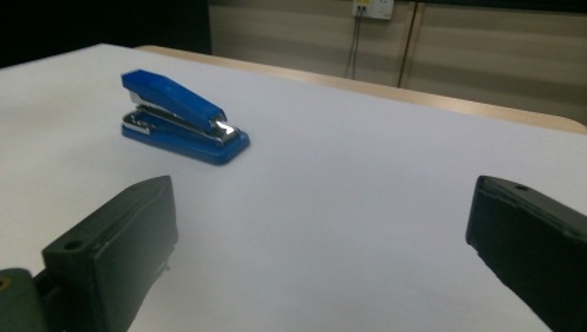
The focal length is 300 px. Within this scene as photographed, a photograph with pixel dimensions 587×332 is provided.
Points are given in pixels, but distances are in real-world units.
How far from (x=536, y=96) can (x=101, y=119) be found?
1540mm

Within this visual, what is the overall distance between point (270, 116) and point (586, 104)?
146.5 cm

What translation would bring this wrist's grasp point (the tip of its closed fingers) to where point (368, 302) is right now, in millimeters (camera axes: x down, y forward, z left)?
(68, 51, -33)

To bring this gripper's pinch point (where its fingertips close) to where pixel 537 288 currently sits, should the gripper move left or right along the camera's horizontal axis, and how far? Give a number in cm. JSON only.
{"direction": "right", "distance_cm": 4.7}

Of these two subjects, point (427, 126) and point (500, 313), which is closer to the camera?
point (500, 313)

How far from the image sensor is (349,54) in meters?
1.438

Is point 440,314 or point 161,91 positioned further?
point 161,91

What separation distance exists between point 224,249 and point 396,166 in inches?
6.40

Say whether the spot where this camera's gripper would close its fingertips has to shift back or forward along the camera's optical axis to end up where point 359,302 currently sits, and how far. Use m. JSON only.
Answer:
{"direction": "forward", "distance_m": 0.051}

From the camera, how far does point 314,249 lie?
7.56 inches

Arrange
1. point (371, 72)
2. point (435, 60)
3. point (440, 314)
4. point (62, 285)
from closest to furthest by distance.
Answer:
point (62, 285)
point (440, 314)
point (435, 60)
point (371, 72)

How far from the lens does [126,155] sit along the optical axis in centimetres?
27.8

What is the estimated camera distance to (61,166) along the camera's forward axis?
10.33 inches

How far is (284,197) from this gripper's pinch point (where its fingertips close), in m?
0.122

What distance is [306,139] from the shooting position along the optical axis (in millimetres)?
305

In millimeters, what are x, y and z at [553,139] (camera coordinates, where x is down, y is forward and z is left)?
(-27, 303, -264)

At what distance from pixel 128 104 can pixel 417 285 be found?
1.207 ft

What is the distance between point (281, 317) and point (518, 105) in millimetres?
1529

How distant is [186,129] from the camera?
27.9cm

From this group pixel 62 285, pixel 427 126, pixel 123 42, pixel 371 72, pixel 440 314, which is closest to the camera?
pixel 62 285

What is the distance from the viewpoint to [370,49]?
55.50 inches

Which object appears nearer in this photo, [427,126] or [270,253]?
[270,253]

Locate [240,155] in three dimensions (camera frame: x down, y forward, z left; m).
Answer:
(-0.009, 0.279, 0.049)

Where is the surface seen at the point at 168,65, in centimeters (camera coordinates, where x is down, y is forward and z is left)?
(-16.4, 49.1, 20.5)

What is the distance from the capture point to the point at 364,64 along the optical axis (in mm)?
1452

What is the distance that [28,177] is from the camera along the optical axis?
0.250m

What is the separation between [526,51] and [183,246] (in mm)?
1497
